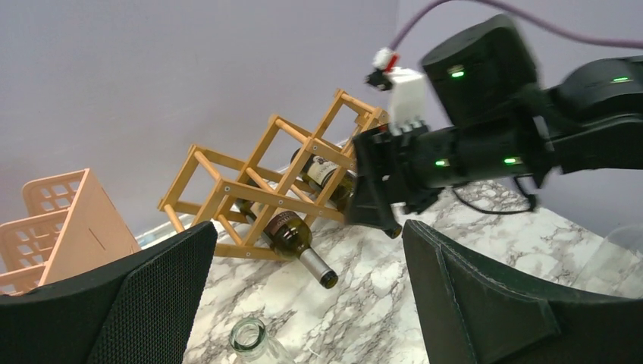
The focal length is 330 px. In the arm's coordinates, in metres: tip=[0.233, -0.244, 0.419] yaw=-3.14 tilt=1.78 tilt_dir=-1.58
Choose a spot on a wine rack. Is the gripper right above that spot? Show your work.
Wine rack: at (228, 189)
Spot straight below the gripper: below the image
Error right in the image ≈ -0.133 m
Error up in the image ≈ 0.256 m
Image right, in the arm's axes = (cos(yaw), sin(yaw)) = (cos(-3.14), sin(-3.14)) = (-1.000, -0.002)
Image up, in the arm's axes = (-sin(yaw), cos(yaw)) = (0.002, -1.000)
Move = error right × image right + error up × image up = -0.133 × (-1.000, -0.002) + 0.256 × (0.002, -1.000) = (0.134, -0.256) m
Target = tip + move = (0.233, -0.244) + (0.134, -0.256) = (0.367, -0.500) m
Distance to move = √(0.134² + (-0.256)²) = 0.289 m
Lined up (within 0.02 m)? 0.289 ≥ 0.02, so no
